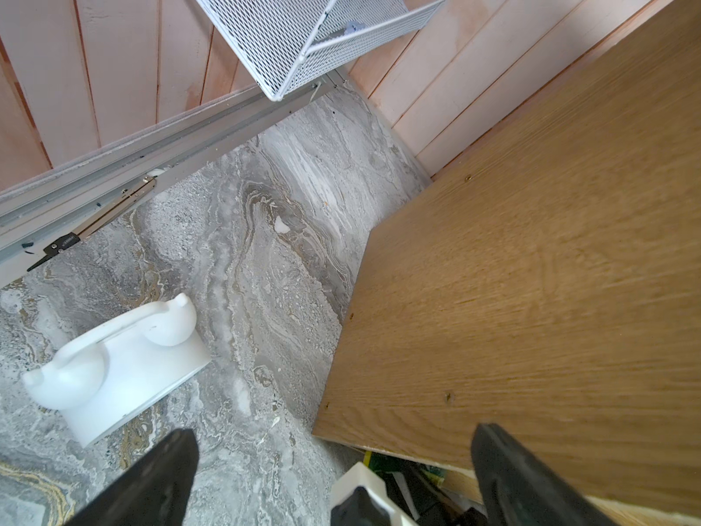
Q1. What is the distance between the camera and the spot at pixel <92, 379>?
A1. 14.6 cm.

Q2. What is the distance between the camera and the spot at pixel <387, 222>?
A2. 38.8 cm.

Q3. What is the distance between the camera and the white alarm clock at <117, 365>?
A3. 15.7 cm.

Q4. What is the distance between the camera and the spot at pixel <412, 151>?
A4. 58.0 cm.

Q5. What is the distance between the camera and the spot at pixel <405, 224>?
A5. 34.6 cm.

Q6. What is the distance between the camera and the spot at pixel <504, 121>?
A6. 49.0 cm.

